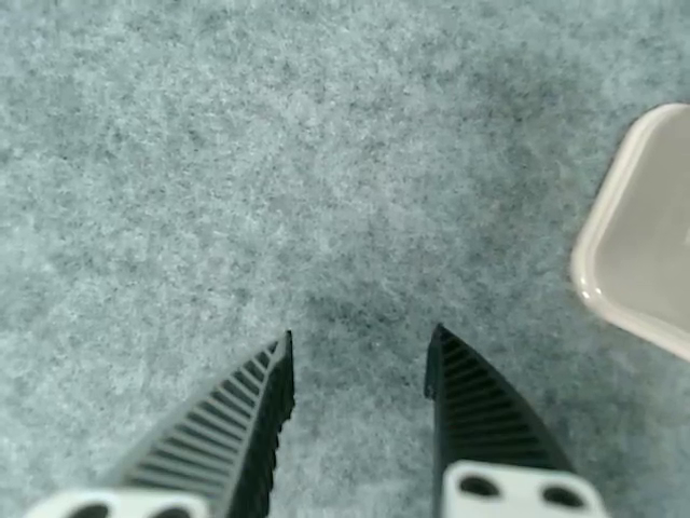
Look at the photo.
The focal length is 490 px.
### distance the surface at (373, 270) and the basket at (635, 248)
The distance is about 2.6 inches.

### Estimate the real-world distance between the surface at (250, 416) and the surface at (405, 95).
Roughly 3.3 inches in a straight line.

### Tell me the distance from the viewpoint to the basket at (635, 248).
Somewhere near 4.9 inches.

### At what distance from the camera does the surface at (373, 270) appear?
Its depth is about 4.9 inches.

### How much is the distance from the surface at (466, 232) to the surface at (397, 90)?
It's about 1.6 inches.

